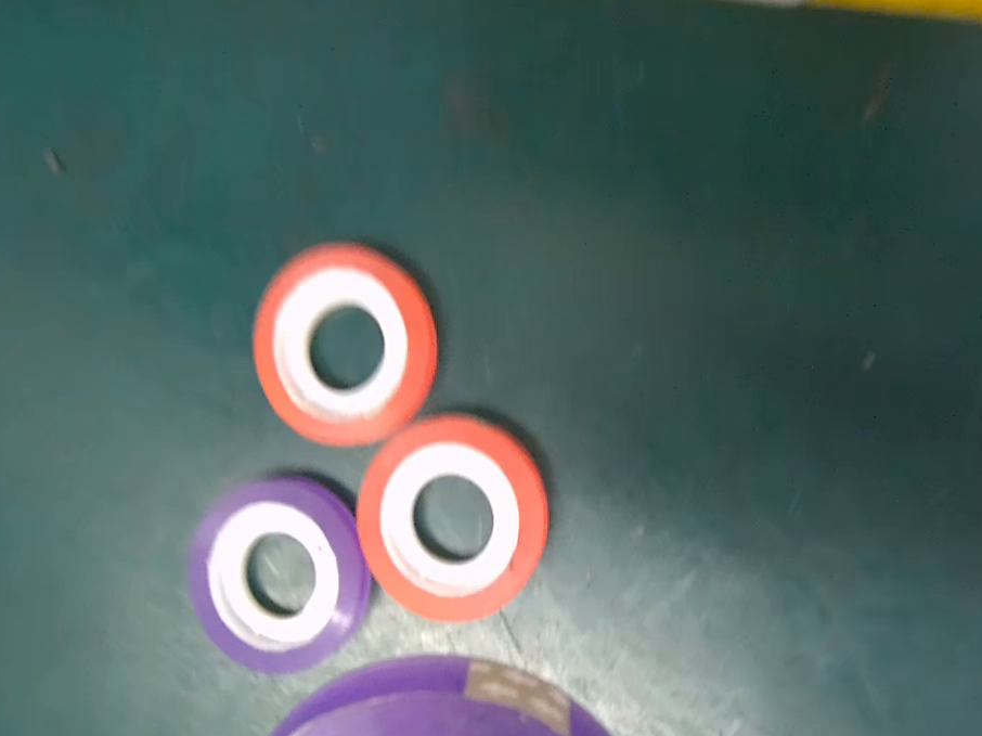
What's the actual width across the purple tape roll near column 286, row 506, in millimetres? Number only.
53
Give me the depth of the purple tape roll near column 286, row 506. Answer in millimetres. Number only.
216
